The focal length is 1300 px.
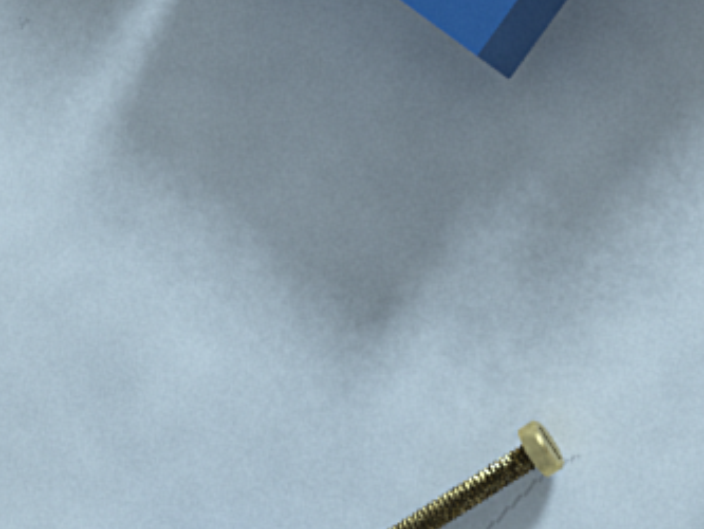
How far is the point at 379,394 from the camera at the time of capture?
0.910 feet

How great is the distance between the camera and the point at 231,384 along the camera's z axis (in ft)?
0.944

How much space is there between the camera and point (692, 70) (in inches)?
10.14

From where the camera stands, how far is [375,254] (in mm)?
278

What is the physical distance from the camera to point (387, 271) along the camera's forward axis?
27.7 cm

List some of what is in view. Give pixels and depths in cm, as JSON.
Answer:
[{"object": "bolt", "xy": [474, 489], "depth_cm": 26.3}]

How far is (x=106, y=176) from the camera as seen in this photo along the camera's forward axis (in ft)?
0.972
